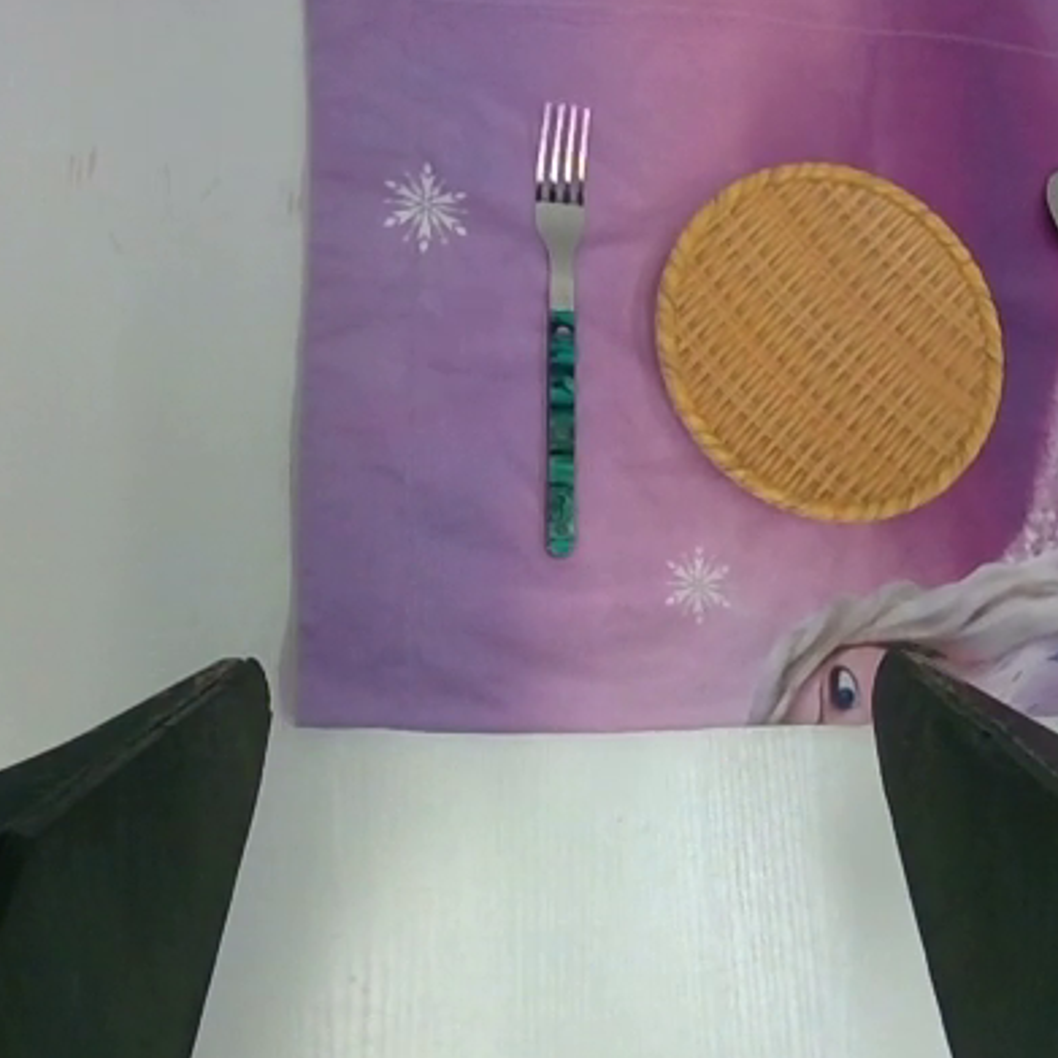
<question>From which side should air be blown at the purple snowflake placemat at pixel column 723, row 55 to move it toward the photo's middle, right or left?</question>
<answer>right</answer>
<question>Sweeping your eyes across from the right edge, would the woven orange plate at pixel column 826, row 317 be seen before or after the midpoint?</question>
<answer>before</answer>
<question>With the gripper at the image centre, which of its sides is more likely to bump the woven orange plate at pixel column 826, row 317, right or left?</question>
<answer>right</answer>
